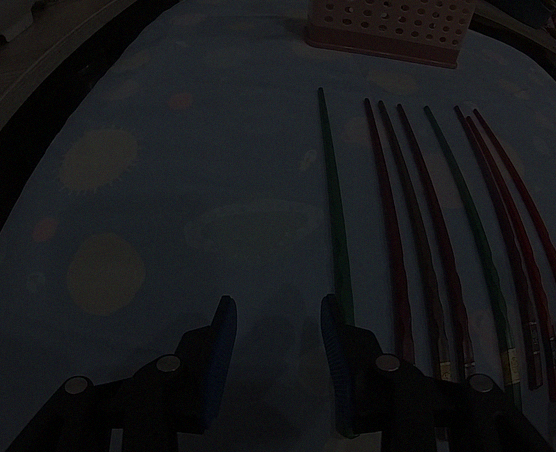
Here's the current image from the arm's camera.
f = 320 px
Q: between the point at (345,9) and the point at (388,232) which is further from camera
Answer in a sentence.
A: Of the two, the point at (345,9) and the point at (388,232), the farther is the point at (345,9).
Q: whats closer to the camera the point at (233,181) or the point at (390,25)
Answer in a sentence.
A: Out of the point at (233,181) and the point at (390,25), closest to the camera is the point at (233,181).
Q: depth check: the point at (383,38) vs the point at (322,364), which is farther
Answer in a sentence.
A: When the point at (383,38) and the point at (322,364) are compared by camera distance, the farther is the point at (383,38).
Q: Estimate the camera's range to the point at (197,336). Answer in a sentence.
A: Measured from the camera, the point at (197,336) is 3.7 inches away.
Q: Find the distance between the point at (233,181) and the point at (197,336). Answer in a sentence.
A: A string stretched from the point at (233,181) to the point at (197,336) would measure 4.3 inches.
